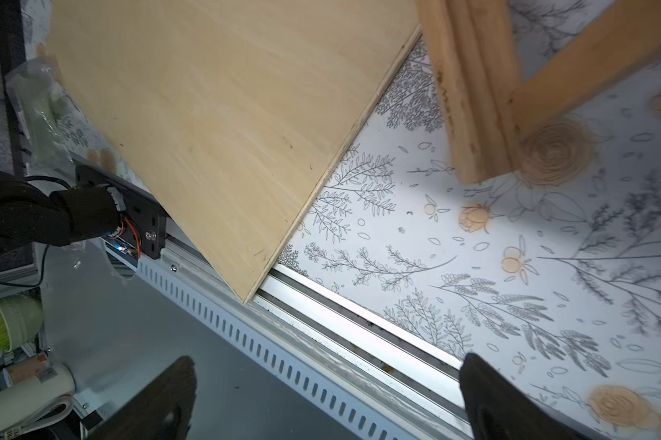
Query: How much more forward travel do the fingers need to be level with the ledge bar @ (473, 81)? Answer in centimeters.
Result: 8.1 cm.
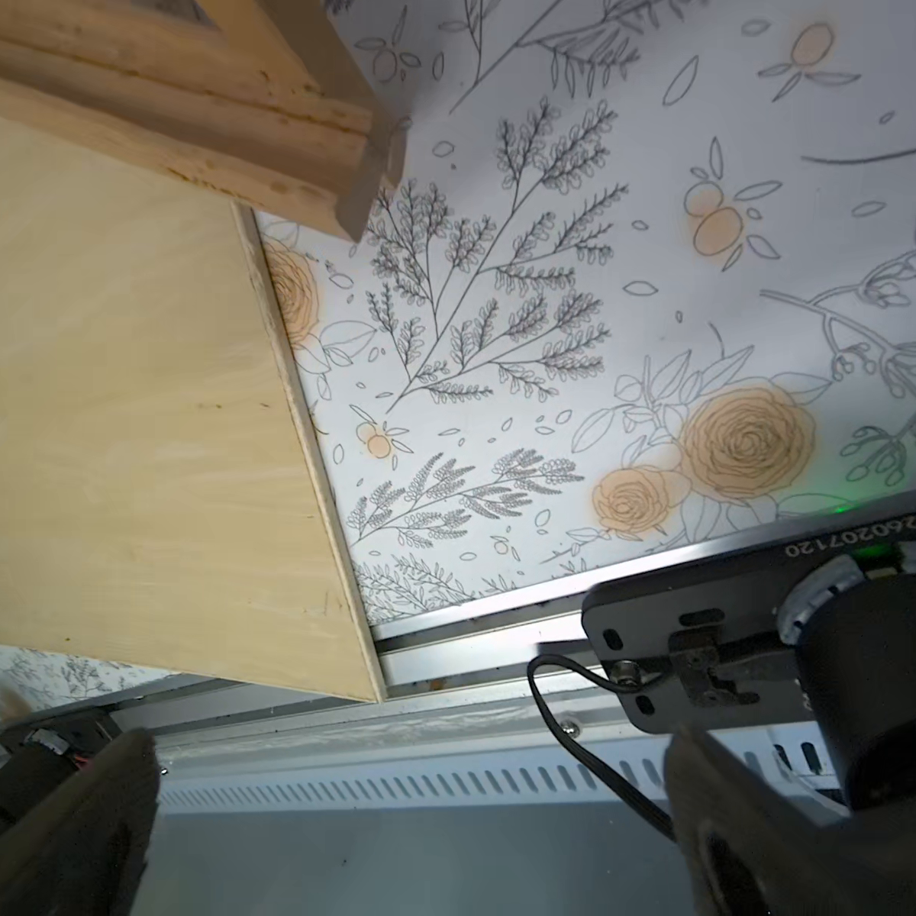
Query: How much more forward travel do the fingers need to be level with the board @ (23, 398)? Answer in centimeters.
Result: 20.8 cm.
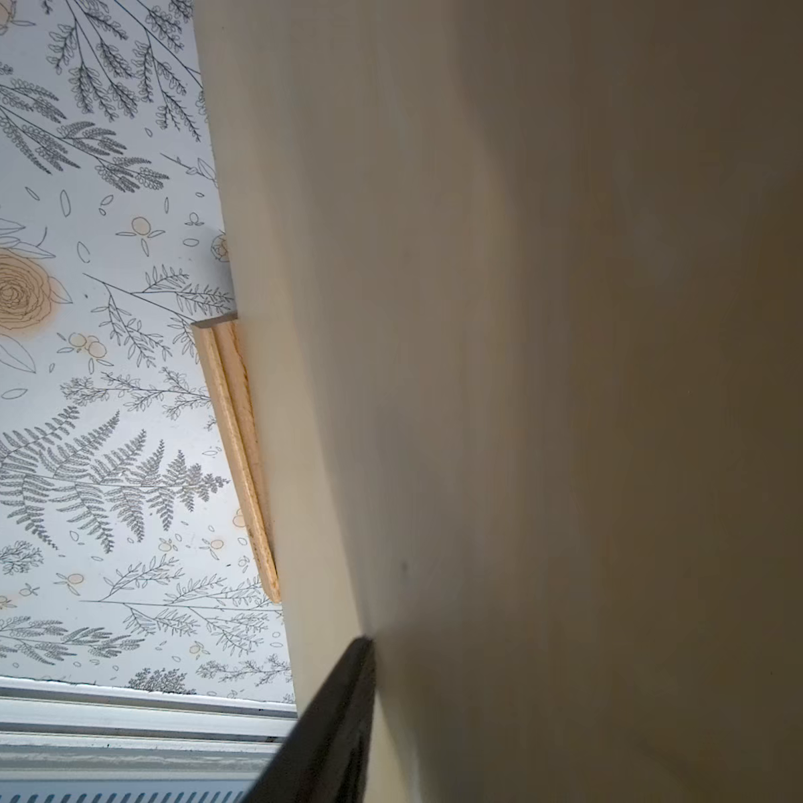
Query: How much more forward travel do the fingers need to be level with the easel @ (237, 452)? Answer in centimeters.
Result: 16.9 cm.
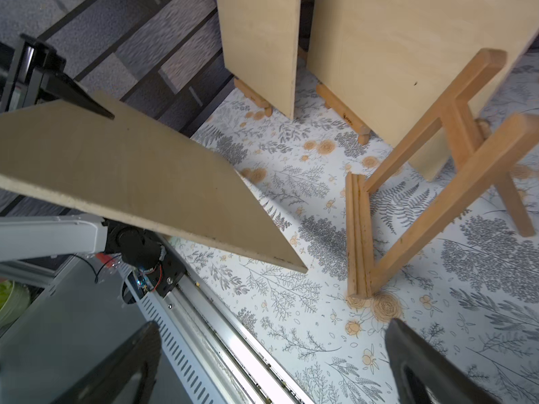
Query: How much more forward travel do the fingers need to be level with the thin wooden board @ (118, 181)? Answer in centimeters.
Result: 11.8 cm.
